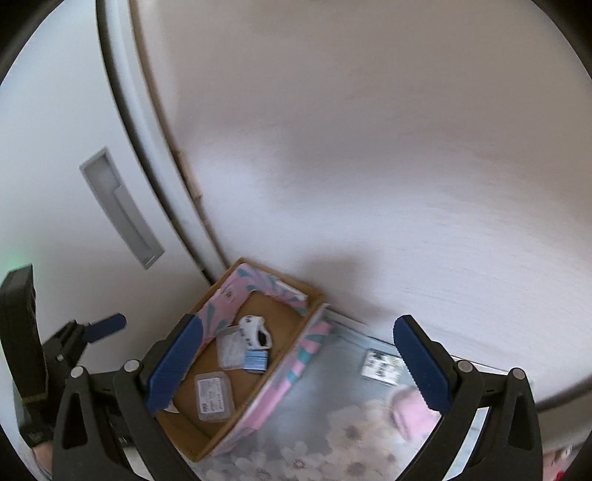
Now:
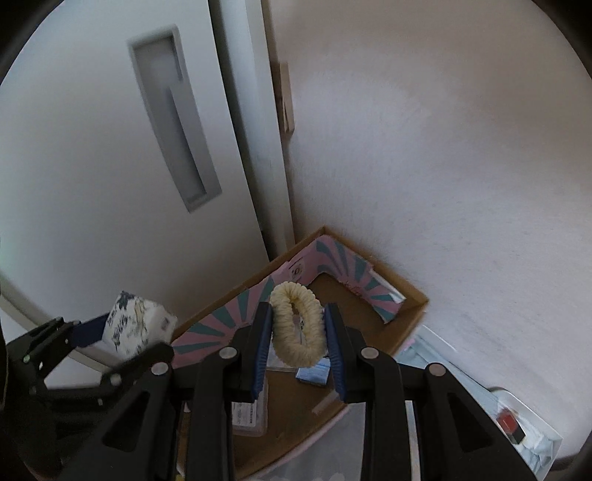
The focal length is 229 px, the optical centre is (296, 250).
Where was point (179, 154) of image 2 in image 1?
[129, 232]
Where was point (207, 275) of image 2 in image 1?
[171, 314]
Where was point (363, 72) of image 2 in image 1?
[225, 155]
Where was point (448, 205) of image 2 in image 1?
[301, 229]
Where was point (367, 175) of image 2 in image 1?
[252, 220]
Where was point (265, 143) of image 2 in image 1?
[185, 209]
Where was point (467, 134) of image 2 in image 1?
[291, 182]
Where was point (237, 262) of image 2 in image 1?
[191, 298]
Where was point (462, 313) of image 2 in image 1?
[352, 296]
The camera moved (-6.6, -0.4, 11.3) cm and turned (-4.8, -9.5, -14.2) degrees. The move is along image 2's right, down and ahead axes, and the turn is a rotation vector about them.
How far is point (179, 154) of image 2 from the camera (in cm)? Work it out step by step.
Same point in image 1: (129, 232)
Lens distortion: too large to triangulate
Estimated depth ≈ 22.0 cm
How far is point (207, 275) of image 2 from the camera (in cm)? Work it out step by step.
Same point in image 1: (171, 314)
Lens distortion: too large to triangulate
Estimated depth ≈ 36.6 cm
